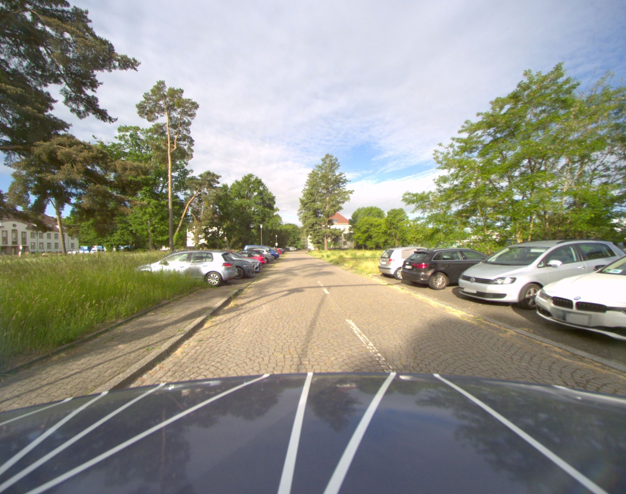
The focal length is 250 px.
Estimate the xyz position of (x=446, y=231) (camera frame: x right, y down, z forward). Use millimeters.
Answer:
(7145, -835, 13198)

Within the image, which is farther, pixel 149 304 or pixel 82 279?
pixel 149 304

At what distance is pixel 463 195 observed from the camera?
49.0 ft

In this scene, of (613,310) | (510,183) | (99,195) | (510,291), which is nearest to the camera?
(613,310)

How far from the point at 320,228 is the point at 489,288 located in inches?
2752

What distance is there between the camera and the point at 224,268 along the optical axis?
32.1 ft

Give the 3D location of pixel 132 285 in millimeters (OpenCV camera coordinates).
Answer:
(-4596, 984, 6203)

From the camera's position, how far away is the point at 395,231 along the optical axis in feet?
206

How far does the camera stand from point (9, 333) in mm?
3449

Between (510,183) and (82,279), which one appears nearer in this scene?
(82,279)

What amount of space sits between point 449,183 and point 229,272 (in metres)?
12.7

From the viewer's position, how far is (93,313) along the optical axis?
15.7 ft

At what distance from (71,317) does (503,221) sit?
17.9 m

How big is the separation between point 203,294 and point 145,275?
182 centimetres

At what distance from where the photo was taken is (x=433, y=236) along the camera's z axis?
1551 centimetres

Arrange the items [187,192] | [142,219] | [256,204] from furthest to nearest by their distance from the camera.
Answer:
[256,204] → [187,192] → [142,219]

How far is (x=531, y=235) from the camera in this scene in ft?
45.4

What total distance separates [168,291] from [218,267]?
260 cm

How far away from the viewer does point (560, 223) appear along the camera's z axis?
13.4 metres

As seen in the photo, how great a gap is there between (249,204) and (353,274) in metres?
68.9

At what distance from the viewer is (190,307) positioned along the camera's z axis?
6.64m

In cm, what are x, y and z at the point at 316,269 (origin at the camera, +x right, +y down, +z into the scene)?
(24, 168, 1820)

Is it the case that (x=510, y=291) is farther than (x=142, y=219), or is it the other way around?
(x=142, y=219)
